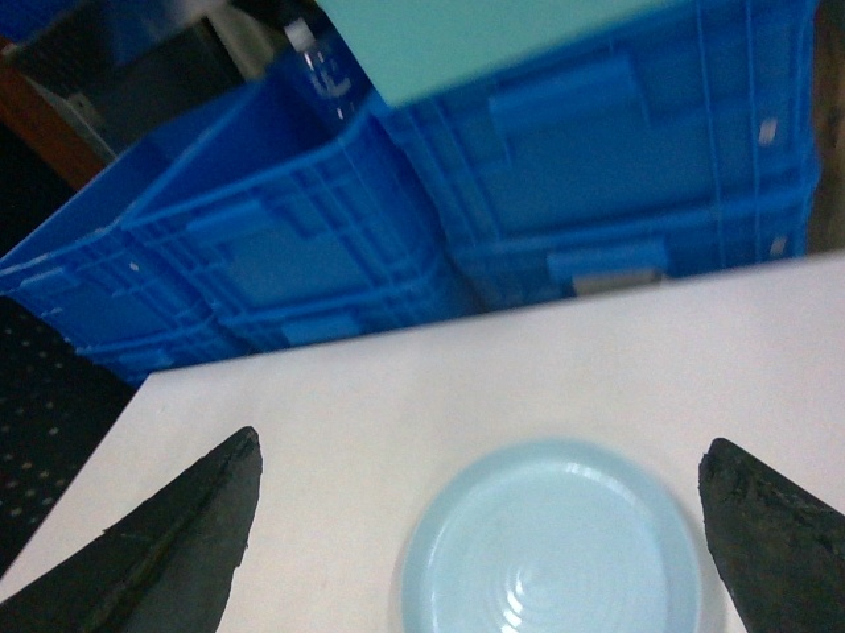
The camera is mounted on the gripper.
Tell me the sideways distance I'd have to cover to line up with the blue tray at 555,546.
From here, 7.1 cm right.

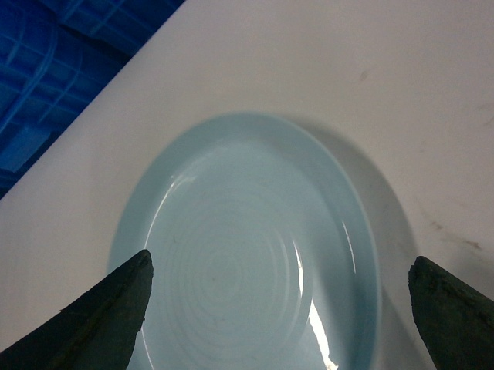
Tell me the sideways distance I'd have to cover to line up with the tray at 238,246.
From here, 1.7 cm left.

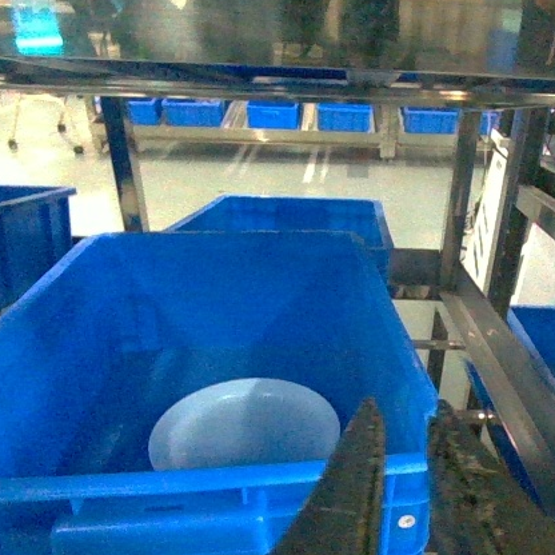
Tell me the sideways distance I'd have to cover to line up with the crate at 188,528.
From here, 9.5 cm left.

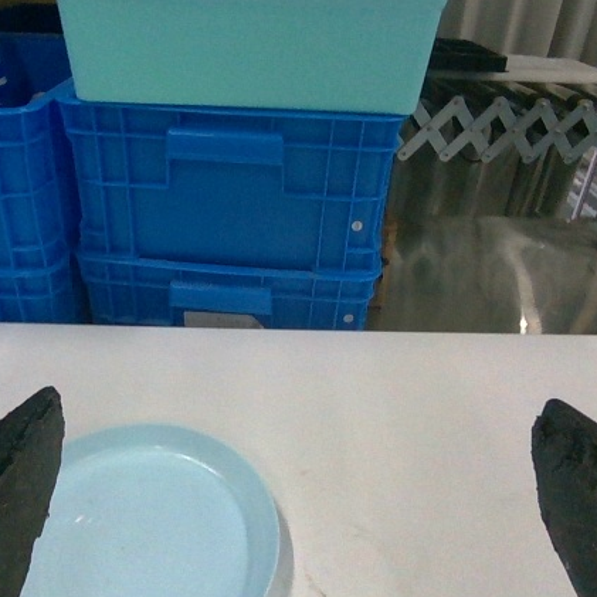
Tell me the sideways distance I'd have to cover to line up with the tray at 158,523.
From here, 6.8 cm left.

